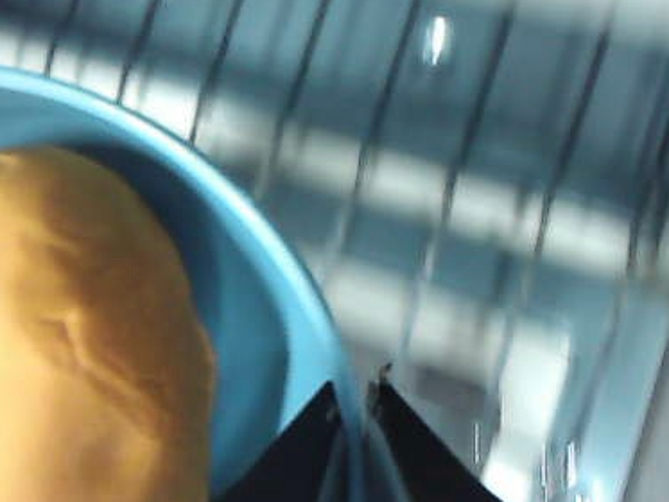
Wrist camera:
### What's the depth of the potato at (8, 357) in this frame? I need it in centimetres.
around 11.1 centimetres

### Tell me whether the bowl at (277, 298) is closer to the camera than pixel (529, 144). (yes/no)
yes

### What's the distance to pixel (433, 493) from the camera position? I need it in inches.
around 3.7 inches

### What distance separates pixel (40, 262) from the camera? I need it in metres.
around 0.116 metres

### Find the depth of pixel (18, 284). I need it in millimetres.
around 114 millimetres

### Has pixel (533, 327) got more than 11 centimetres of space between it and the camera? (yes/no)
yes

